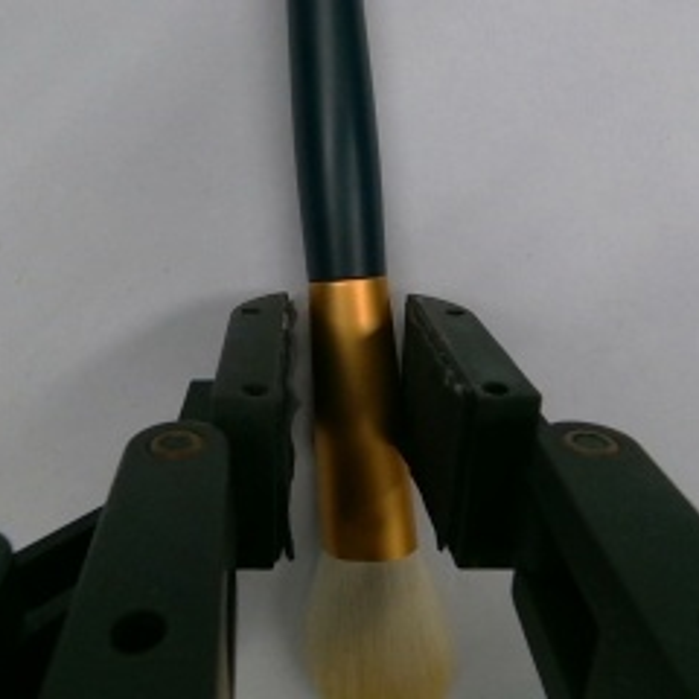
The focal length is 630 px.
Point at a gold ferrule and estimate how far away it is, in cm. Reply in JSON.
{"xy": [362, 473], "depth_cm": 9.3}
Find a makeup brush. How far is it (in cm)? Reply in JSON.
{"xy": [377, 630], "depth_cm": 9.4}
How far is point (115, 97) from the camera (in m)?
0.101
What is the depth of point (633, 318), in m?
0.109
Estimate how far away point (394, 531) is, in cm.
9.5
